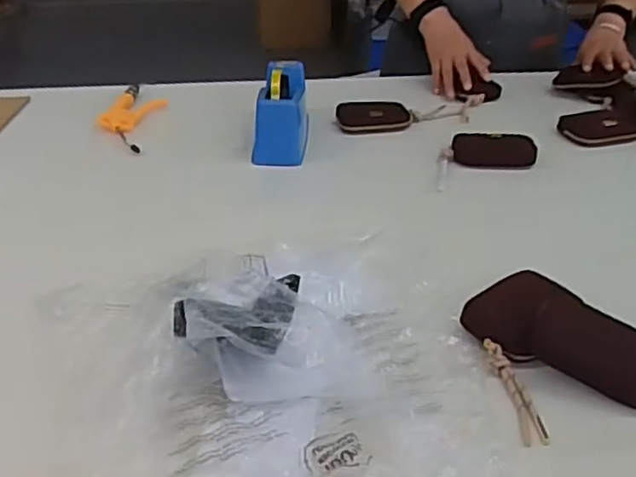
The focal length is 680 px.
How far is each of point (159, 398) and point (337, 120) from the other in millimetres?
612

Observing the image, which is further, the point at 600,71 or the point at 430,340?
the point at 600,71

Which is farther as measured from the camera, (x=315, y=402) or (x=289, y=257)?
(x=289, y=257)

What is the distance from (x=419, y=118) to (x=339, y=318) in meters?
0.504

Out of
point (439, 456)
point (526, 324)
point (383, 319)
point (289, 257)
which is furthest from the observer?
point (289, 257)

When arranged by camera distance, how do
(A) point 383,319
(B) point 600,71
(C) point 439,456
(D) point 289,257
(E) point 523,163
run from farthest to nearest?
(B) point 600,71 > (E) point 523,163 > (D) point 289,257 > (A) point 383,319 > (C) point 439,456

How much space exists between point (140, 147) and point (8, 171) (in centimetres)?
19.0

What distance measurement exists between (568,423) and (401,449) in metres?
0.142

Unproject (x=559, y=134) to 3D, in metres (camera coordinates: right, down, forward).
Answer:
(0.354, -0.153, 0.994)

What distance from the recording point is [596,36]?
3.770 ft

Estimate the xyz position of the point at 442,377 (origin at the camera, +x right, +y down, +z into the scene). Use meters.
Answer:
(0.108, 0.121, 0.589)

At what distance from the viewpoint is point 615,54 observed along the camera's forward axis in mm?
1104

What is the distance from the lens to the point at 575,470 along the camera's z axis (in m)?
0.510

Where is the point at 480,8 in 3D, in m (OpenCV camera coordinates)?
(0.291, -0.411, 1.216)

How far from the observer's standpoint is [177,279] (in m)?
0.683

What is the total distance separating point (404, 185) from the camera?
2.922ft

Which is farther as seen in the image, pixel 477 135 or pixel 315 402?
pixel 477 135

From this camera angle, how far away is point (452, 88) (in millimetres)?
1133

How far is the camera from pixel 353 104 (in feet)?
3.513

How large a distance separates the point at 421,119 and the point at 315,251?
420mm

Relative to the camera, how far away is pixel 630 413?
22.01 inches

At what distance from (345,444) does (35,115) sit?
31.21 inches

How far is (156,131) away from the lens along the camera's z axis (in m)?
1.038
